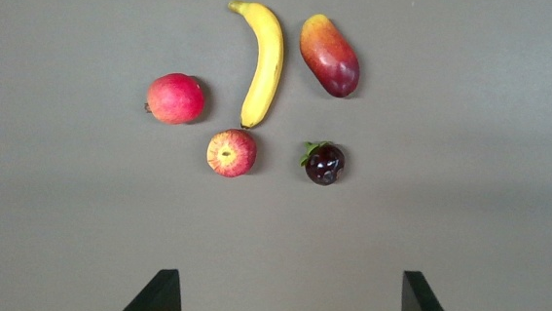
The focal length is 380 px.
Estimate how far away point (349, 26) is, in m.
0.56
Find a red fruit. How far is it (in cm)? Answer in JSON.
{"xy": [176, 99], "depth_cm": 53.3}
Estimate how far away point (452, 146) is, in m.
0.57
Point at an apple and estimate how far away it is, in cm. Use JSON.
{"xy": [232, 148], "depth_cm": 53.7}
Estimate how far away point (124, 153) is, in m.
0.62
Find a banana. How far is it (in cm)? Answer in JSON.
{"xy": [258, 16], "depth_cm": 54.0}
